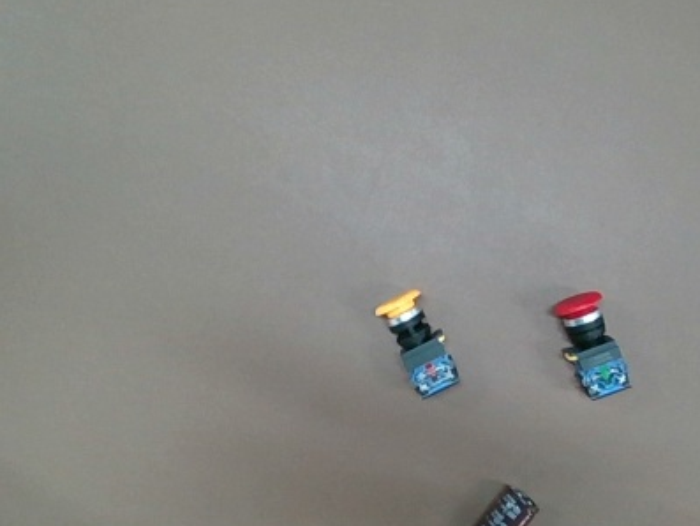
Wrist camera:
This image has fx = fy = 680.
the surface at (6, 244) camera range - 0.585m
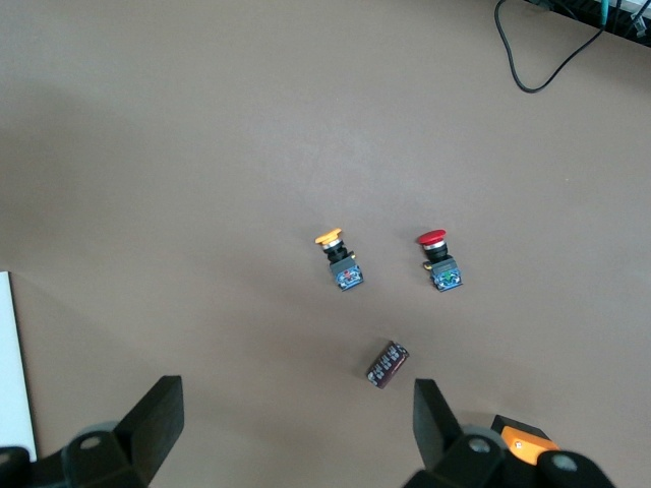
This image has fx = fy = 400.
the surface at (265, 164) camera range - 0.547m
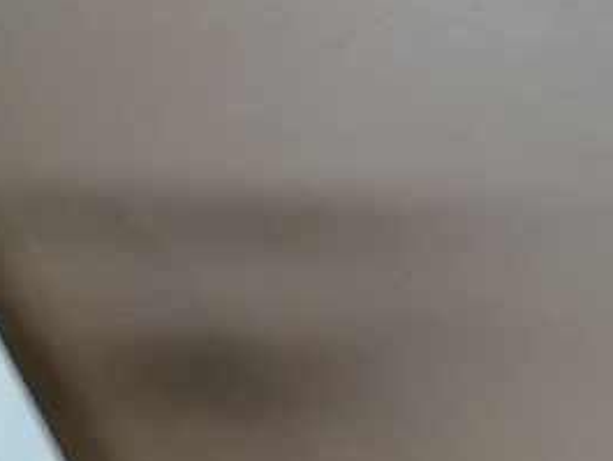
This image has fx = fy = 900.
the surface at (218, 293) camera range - 0.446m
